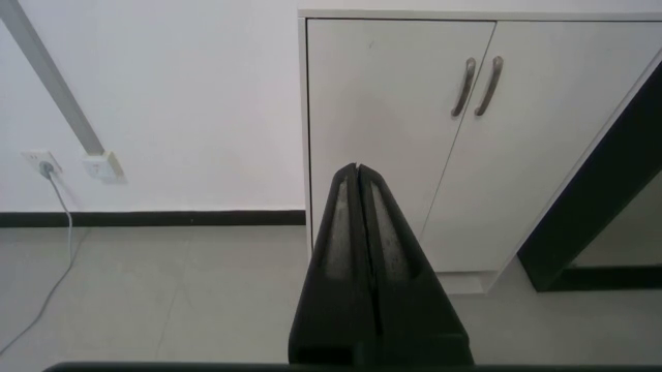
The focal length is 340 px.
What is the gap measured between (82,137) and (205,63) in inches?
15.39

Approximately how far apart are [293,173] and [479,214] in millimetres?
502

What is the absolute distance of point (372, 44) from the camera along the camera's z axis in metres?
0.44

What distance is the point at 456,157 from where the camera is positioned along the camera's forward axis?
596 mm

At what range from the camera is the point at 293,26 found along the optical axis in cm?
68.8

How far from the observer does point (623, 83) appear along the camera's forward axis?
0.51 meters

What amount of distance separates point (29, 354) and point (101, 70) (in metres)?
0.73

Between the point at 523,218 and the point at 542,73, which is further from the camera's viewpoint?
the point at 523,218

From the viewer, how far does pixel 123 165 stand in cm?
93.5

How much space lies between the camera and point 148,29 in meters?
0.69

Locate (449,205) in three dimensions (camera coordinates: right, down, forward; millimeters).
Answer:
(243, 33, 689)

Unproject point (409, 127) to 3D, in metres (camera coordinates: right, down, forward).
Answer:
(0.126, -0.098, 0.541)

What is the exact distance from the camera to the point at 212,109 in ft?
2.69

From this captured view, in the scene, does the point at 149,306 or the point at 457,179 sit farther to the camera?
the point at 149,306

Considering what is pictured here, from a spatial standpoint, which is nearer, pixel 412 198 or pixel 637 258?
pixel 412 198

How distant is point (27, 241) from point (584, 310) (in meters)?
1.70

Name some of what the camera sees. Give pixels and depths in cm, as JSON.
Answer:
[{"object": "white two-door laminate cabinet", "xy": [486, 154], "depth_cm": 59.6}, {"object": "slim vertical metal handle", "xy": [463, 88], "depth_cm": 48.8}]

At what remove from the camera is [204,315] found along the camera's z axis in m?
0.92
